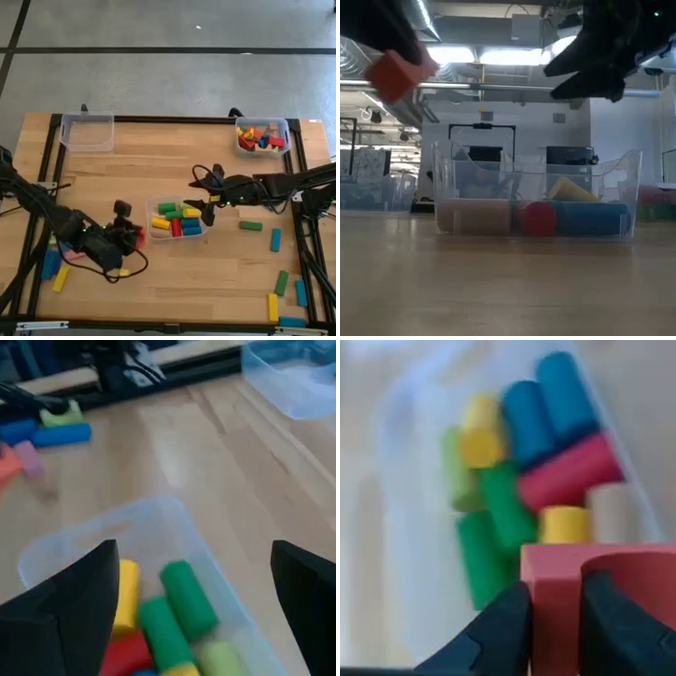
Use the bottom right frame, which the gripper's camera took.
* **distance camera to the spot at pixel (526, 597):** 90 millimeters
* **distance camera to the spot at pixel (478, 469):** 306 millimeters
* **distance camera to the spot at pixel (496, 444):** 284 millimeters
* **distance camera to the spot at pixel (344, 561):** 408 millimeters
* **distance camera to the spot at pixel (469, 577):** 282 millimeters
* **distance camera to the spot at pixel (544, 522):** 264 millimeters
